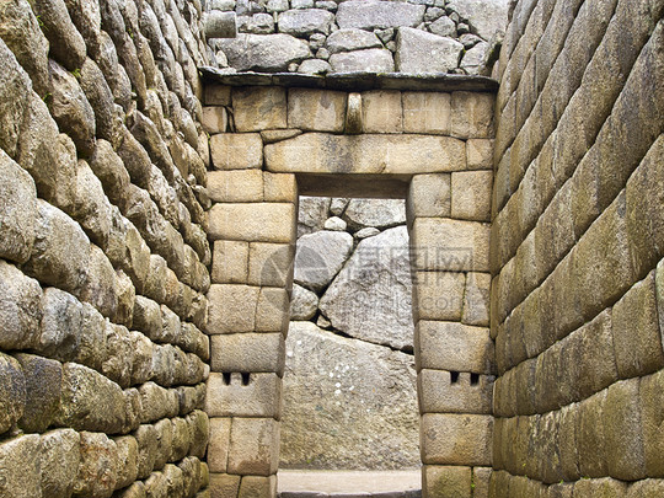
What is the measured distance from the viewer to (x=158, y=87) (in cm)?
450

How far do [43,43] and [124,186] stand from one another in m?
1.06

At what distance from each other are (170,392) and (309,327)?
19.1ft

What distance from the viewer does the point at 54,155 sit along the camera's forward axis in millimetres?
2698

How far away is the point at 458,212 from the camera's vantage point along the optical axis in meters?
6.10

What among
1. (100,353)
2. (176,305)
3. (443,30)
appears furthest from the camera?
(443,30)

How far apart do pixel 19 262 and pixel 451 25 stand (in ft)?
19.9

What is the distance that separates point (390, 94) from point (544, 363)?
9.82 feet

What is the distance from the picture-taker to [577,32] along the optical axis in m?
3.69

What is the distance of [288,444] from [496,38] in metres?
5.50

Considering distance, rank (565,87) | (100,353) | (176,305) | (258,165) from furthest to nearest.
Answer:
(258,165)
(176,305)
(565,87)
(100,353)

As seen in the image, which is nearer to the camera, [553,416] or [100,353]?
[100,353]

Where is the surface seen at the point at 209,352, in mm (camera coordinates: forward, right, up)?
(5875, -945, -803)

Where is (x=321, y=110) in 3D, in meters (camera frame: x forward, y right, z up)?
(6.32, -0.08, 1.15)

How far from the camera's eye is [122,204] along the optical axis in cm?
362

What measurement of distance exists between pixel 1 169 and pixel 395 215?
31.2ft

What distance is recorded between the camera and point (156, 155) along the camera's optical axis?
433 cm

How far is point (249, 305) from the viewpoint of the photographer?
19.6 ft

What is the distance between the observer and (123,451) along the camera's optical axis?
11.3ft

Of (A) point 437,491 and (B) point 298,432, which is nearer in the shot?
(A) point 437,491

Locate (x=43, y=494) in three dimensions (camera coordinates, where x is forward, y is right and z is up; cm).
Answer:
(253, -96, -82)

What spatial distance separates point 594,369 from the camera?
129 inches

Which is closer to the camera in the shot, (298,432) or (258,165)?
(258,165)
